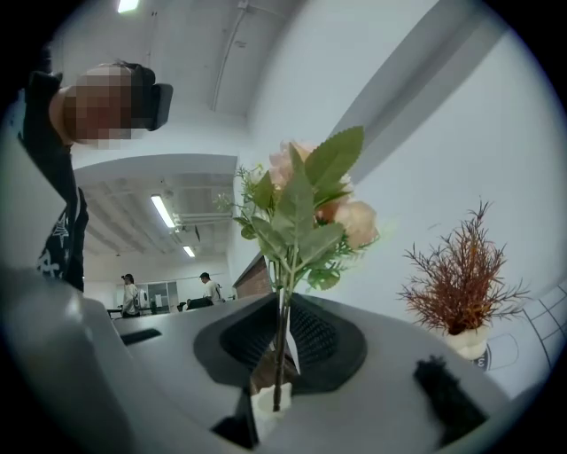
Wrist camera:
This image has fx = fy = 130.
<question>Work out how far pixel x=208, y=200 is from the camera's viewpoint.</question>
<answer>271.2 centimeters</answer>
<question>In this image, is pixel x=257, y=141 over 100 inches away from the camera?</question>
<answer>no</answer>
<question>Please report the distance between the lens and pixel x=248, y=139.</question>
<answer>126.2 centimeters</answer>
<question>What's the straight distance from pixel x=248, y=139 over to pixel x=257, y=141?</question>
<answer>27.4 centimeters</answer>
